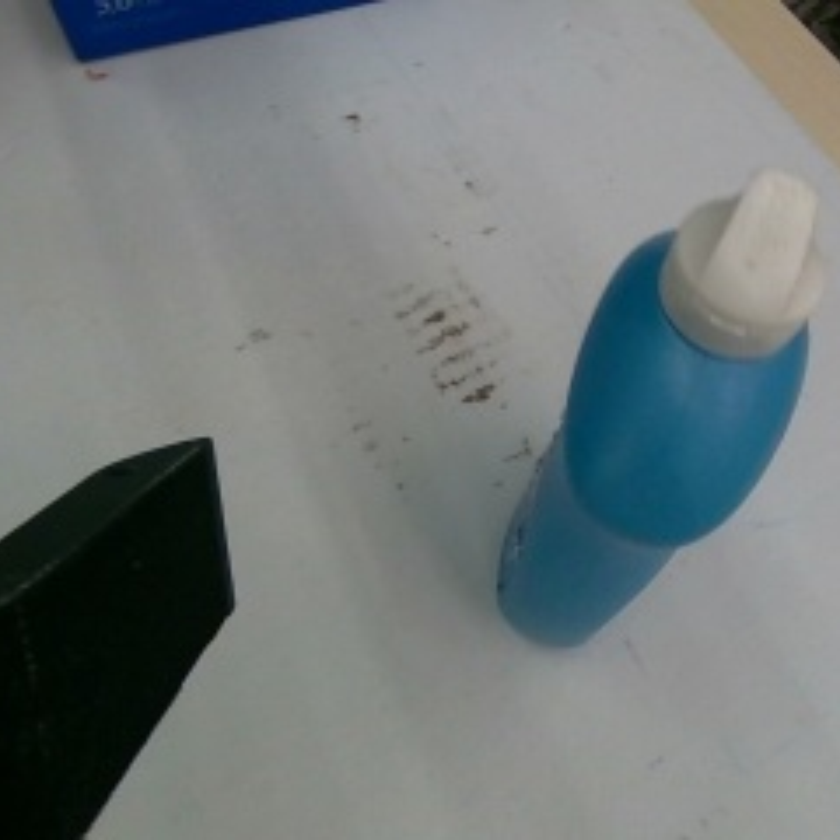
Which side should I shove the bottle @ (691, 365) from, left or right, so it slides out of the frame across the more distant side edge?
Right.
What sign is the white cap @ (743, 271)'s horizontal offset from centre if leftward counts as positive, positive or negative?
Negative.
